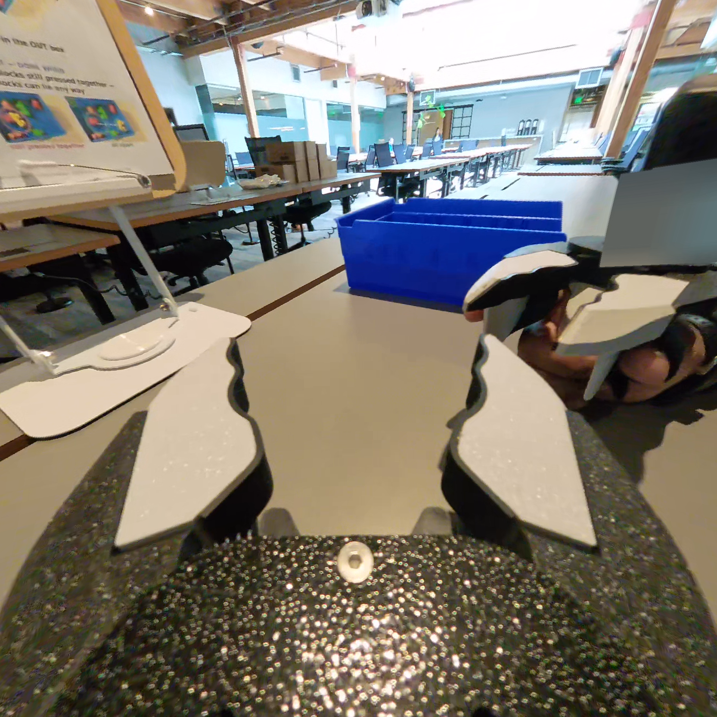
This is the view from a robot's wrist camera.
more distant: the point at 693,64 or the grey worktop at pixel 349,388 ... point at 693,64
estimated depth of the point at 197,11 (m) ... 4.844
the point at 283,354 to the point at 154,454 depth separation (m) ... 0.259
